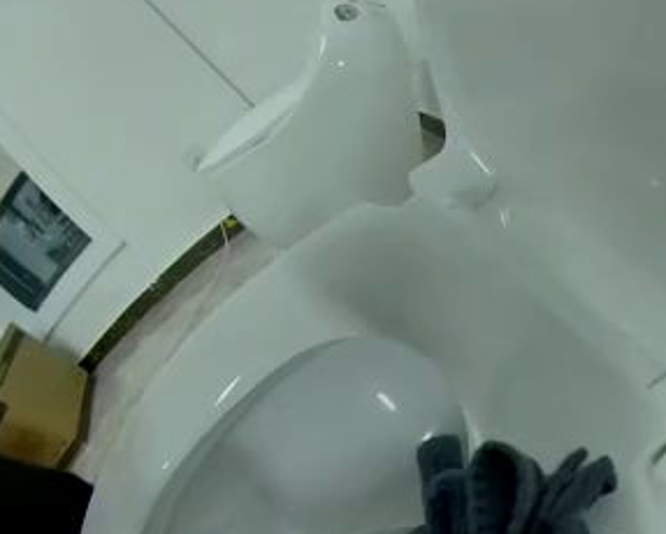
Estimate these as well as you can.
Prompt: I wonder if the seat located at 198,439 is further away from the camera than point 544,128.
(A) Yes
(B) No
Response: A

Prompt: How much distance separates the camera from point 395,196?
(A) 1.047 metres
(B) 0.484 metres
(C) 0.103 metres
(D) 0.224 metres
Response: A

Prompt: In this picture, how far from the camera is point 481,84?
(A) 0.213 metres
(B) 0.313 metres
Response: A

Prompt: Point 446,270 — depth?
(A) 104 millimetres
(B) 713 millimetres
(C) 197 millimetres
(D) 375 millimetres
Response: C

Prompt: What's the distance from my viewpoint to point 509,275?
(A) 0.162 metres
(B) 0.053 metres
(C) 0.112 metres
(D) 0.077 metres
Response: A

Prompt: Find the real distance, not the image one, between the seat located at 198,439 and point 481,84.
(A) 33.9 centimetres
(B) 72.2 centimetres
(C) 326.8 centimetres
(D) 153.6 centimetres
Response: A

